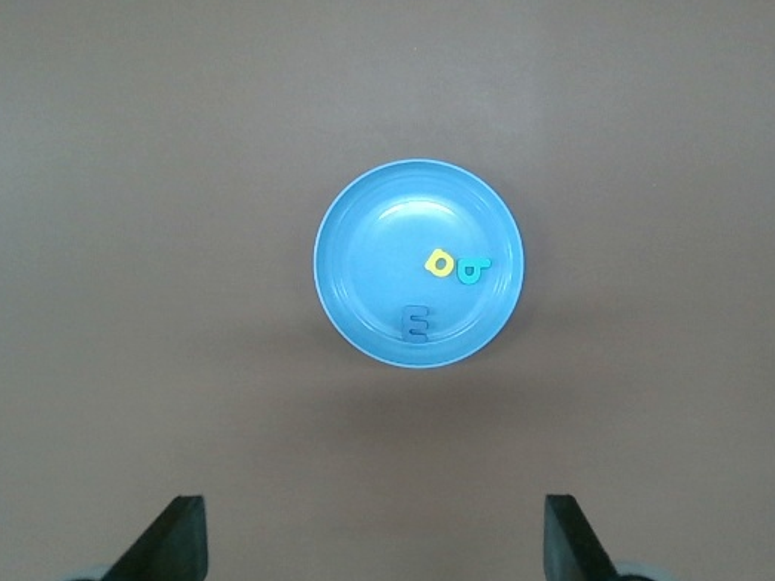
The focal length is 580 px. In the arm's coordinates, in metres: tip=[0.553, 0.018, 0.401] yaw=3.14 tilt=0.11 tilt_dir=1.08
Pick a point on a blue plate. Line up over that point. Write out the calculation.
Blue plate: at (417, 254)
Where the gripper would land: (424, 278)
Error right in the picture ≈ -0.006 m
Error up in the picture ≈ 0.023 m
Picture right, in the arm's axes = (cos(yaw), sin(yaw)) = (cos(3.14), sin(3.14)) = (-1.000, 0.002)
Picture up, in the arm's axes = (-sin(yaw), cos(yaw)) = (-0.002, -1.000)
Move = error right · picture right + error up · picture up = -0.006 · (-1.000, 0.002) + 0.023 · (-0.002, -1.000) = (0.006, -0.023) m
Target = tip + move = (0.553, 0.018) + (0.006, -0.023) = (0.559, -0.005) m
Length of the move = √(0.006² + (-0.023)²) = 0.024 m
Lined up before the move (within 0.02 m)? 0.024 ≥ 0.02, so no
